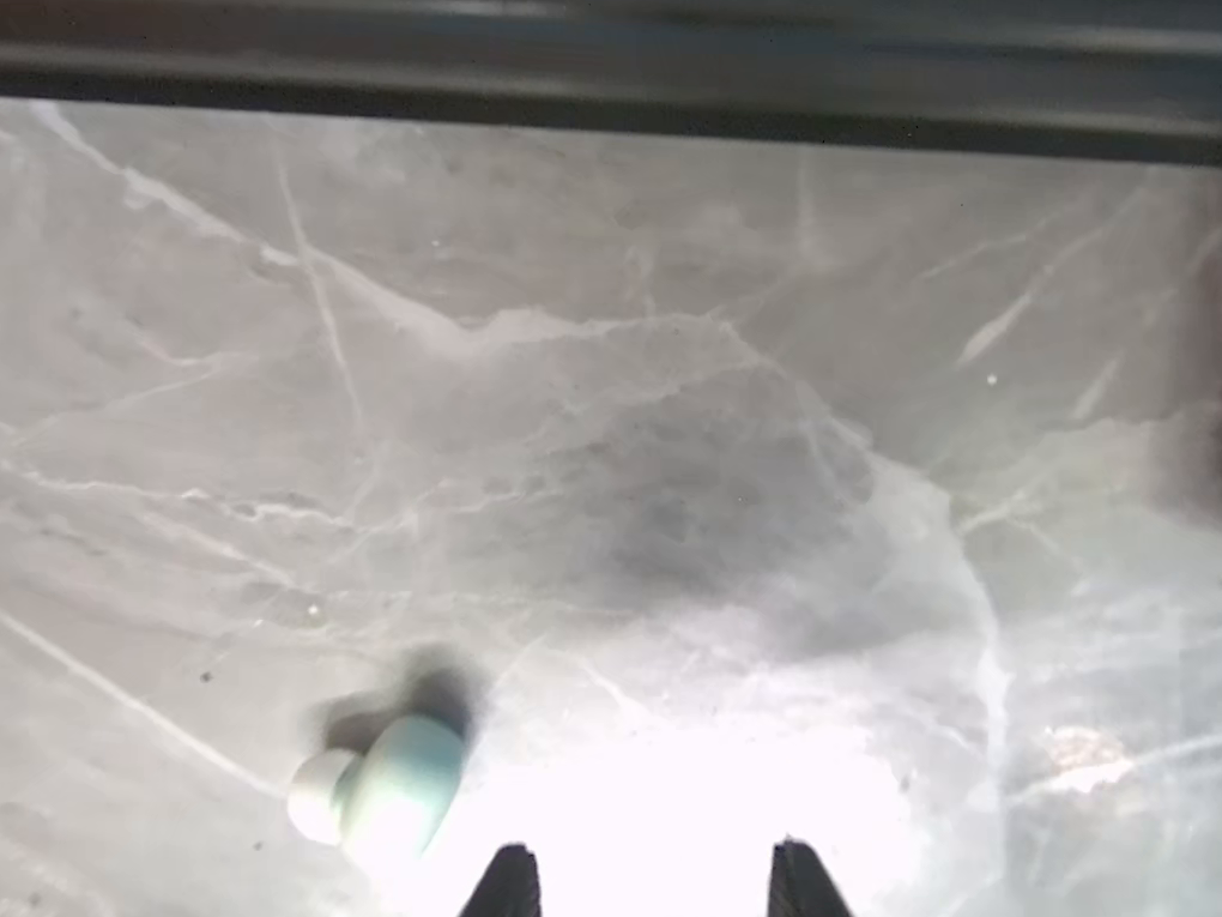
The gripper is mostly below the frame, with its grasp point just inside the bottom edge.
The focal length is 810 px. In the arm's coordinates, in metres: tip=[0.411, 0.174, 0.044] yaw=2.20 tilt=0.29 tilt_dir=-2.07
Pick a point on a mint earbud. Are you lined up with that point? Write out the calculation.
Mint earbud: pixel (388, 780)
Going straight down, the gripper lands at: (669, 738)
Error right in the picture ≈ -0.041 m
Error up in the picture ≈ -0.005 m
Picture right, in the arm's axes = (cos(yaw), sin(yaw)) = (cos(2.20), sin(2.20)) = (-0.589, 0.808)
Picture up, in the arm's axes = (-sin(yaw), cos(yaw)) = (-0.808, -0.589)
Move = error right × picture right + error up × picture up = -0.041 × (-0.589, 0.808) + (-0.005) × (-0.808, -0.589) = (0.028, -0.030) m
New position = tip + move = (0.411, 0.174) + (0.028, -0.030) = (0.439, 0.144) m
Length of the move = √(0.028² + (-0.030)²) = 0.041 m
Lined up (within 0.02 m)? 0.041 ≥ 0.02, so no
